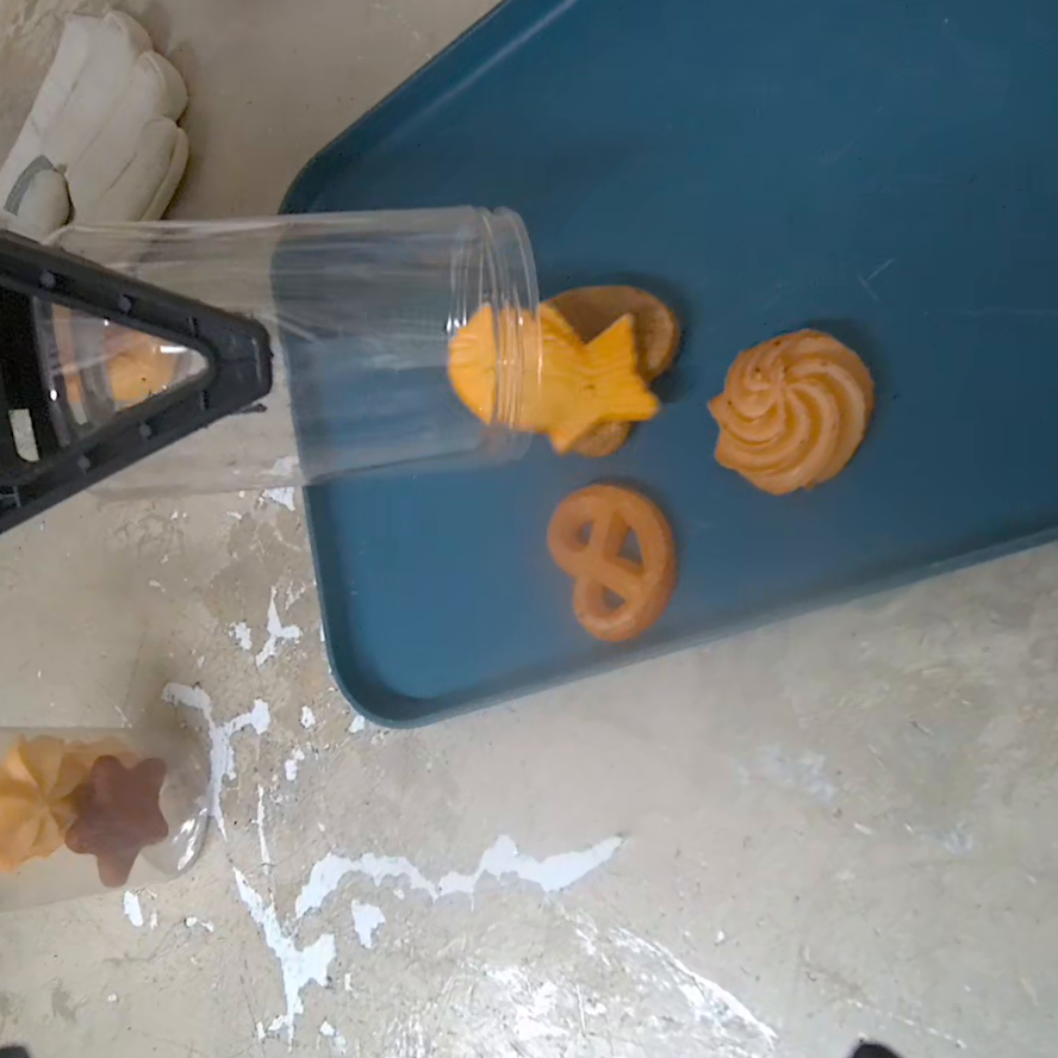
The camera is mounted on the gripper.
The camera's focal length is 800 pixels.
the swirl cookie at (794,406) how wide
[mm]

39 mm

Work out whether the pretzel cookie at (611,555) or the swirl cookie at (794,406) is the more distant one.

the pretzel cookie

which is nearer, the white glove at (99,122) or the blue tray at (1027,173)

the blue tray

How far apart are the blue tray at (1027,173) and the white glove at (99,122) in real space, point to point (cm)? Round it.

42 cm

